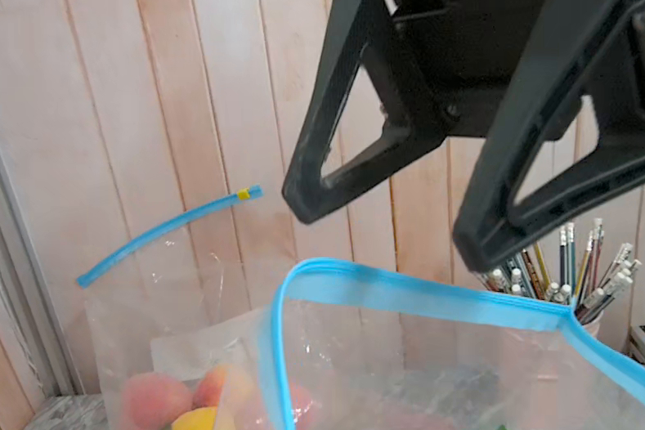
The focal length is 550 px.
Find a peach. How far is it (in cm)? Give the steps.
Position in the image: (154, 396)
Edge pixels: (124, 384), (170, 424)
Apparent span = √((170 - 124)² + (424 - 384)²) = 61 px
True span ≈ 5.9 cm
Distance from the camera = focal length · true span / apparent span = 550 · 5.9 / 61 = 53.2 cm
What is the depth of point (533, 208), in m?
0.13
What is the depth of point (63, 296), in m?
0.65
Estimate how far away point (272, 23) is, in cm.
54.8
